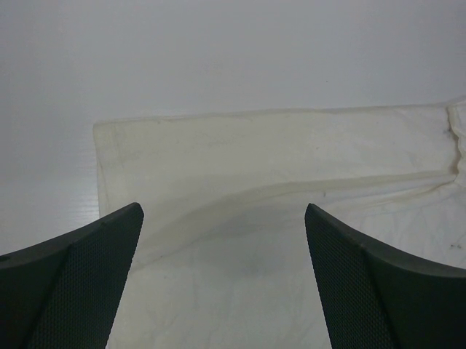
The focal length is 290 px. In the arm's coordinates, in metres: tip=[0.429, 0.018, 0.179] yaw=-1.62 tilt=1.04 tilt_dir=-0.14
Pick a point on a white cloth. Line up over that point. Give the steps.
White cloth: at (223, 185)
Going straight down, the gripper lands at: (204, 214)
Error right in the picture ≈ 0.020 m
Error up in the picture ≈ 0.033 m
Picture right, in the arm's axes = (cos(yaw), sin(yaw)) = (cos(-1.62), sin(-1.62)) = (-0.049, -0.999)
Picture up, in the arm's axes = (-sin(yaw), cos(yaw)) = (0.999, -0.049)
Move = error right · picture right + error up · picture up = 0.020 · (-0.049, -0.999) + 0.033 · (0.999, -0.049) = (0.032, -0.022) m
Goal = tip + move = (0.429, 0.018) + (0.032, -0.022) = (0.461, -0.004) m
Length of the move = √(0.032² + (-0.022)²) = 0.039 m
Lined up already (within 0.02 m)? 0.039 ≥ 0.02, so no
